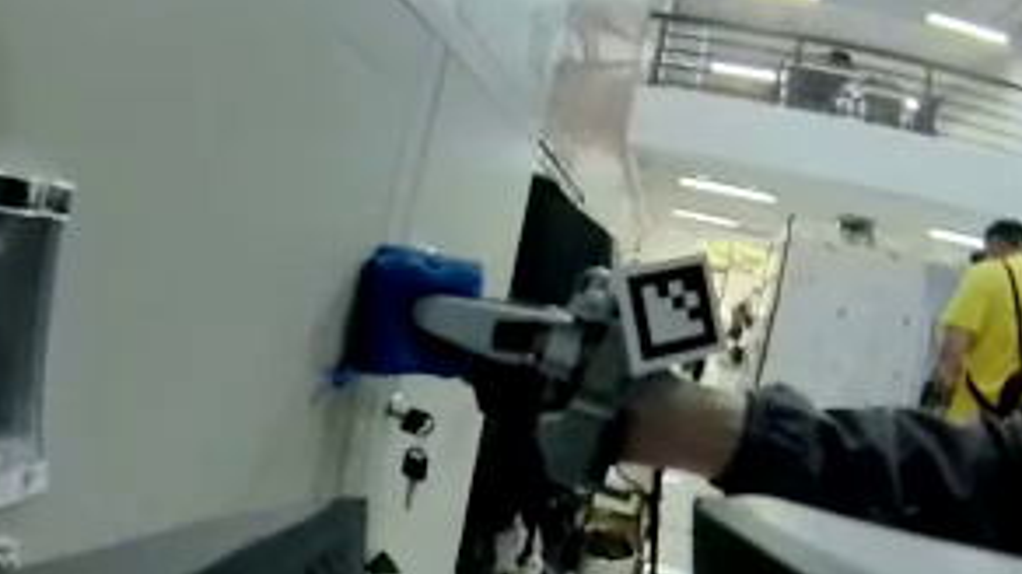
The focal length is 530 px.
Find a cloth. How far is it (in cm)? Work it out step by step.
Pixel: (397, 302)
Edges: (400, 371), (417, 250)
Size in the image = √((417 − 400)² + (371 − 250)²) = 122 px
Physical size ≈ 7.6 cm
Distance = focal length × physical size / size in the image = 530 × 7.6 / 122 = 33.0 cm
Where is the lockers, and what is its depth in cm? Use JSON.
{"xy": [145, 71], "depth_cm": 15.4}
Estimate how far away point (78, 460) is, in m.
0.151
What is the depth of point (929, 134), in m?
3.794
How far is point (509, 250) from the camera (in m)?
0.603
